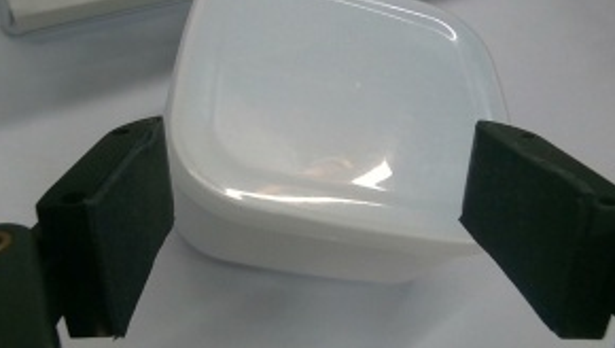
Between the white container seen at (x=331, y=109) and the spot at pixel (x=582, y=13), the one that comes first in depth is the white container seen at (x=331, y=109).
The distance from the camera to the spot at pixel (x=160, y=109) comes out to 210 mm.
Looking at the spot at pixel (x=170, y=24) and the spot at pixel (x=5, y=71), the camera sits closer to the spot at pixel (x=5, y=71).
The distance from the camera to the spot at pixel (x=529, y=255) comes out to 90 mm.
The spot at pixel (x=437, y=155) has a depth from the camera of 167 mm.
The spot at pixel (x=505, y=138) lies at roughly 98 mm from the camera.
